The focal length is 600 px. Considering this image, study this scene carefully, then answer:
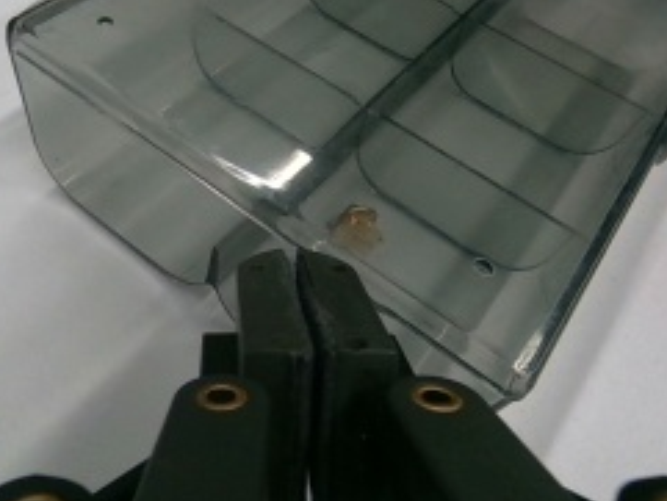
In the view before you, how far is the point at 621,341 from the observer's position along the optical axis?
17.3 centimetres

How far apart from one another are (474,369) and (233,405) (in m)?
0.047

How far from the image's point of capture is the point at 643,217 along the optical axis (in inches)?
8.01

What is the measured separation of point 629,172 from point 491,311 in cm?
4.7

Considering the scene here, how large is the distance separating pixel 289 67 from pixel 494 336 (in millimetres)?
109

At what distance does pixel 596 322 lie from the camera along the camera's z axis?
6.87 inches

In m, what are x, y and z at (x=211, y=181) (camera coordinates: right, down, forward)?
(-0.023, -0.013, 0.111)

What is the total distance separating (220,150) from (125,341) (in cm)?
6.8

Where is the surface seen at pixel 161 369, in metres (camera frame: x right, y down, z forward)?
(-0.040, 0.028, 0.136)

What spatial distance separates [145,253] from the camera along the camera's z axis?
15.2 centimetres

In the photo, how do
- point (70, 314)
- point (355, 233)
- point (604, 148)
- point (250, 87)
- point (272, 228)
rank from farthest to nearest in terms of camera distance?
1. point (604, 148)
2. point (250, 87)
3. point (355, 233)
4. point (70, 314)
5. point (272, 228)

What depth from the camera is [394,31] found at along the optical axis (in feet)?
0.708

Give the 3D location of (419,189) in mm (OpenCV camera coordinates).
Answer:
(24, -18, 185)

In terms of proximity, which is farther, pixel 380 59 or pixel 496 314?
pixel 380 59

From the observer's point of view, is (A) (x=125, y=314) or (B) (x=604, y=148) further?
(B) (x=604, y=148)

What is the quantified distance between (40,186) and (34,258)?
2.4cm

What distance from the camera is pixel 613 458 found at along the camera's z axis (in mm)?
152

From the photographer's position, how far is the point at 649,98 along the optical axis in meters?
0.237

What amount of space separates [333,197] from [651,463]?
10.2cm

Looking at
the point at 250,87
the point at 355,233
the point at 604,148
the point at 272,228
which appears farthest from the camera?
the point at 604,148

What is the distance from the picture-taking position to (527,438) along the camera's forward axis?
0.490ft

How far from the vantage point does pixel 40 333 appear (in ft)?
0.438

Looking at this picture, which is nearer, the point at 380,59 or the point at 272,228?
the point at 272,228
